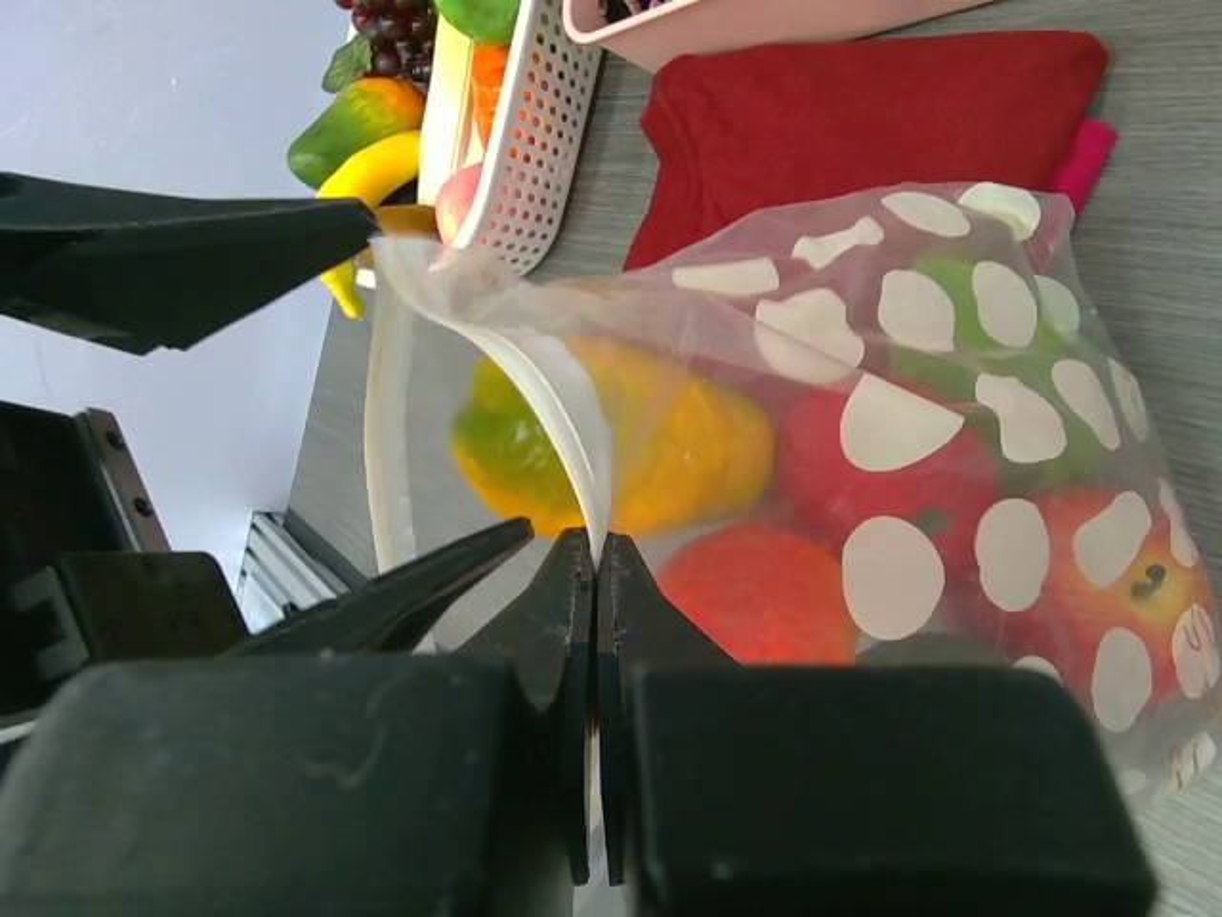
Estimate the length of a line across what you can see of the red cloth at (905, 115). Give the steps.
True span ≈ 21.1 cm
Edge pixels: (662, 162), (1101, 79)
Apparent span = √((1101 − 662)² + (162 − 79)²) = 447 px
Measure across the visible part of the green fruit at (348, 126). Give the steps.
True span ≈ 11.3 cm
Edge pixels: (288, 162), (415, 88)
Apparent span = √((415 − 288)² + (162 − 88)²) = 147 px
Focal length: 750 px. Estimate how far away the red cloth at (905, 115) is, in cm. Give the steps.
Depth = focal length × true span ÷ apparent span = 750 × 21.1 ÷ 447 = 35.4 cm
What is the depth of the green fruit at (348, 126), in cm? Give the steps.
Depth = focal length × true span ÷ apparent span = 750 × 11.3 ÷ 147 = 57.7 cm
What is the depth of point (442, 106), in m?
0.53
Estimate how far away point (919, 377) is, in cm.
21.5
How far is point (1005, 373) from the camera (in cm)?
23.0
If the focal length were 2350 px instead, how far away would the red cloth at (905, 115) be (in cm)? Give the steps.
Depth = focal length × true span ÷ apparent span = 2350 × 21.1 ÷ 447 = 110.9 cm
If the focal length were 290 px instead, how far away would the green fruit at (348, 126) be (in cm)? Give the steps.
Depth = focal length × true span ÷ apparent span = 290 × 11.3 ÷ 147 = 22.3 cm
